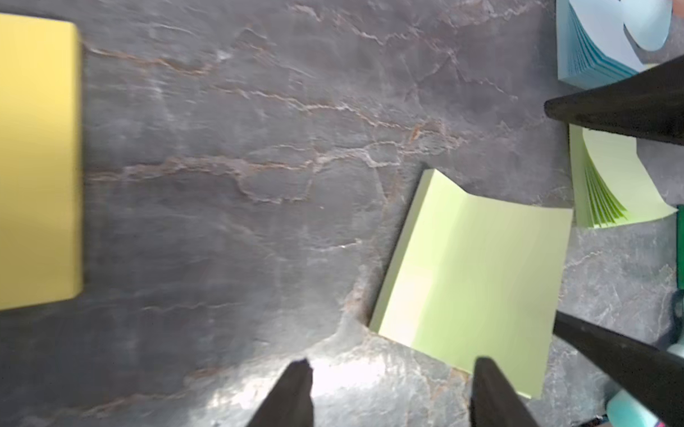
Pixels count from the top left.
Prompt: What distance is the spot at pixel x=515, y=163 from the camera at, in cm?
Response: I'd estimate 22.1 cm.

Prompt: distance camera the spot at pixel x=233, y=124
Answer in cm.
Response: The depth is 14.9 cm.

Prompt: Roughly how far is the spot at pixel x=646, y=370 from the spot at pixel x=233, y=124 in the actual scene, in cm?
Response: 15.8 cm or so.

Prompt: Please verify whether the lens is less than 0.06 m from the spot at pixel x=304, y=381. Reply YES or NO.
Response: NO.

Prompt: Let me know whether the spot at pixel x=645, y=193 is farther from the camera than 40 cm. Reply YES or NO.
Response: NO.

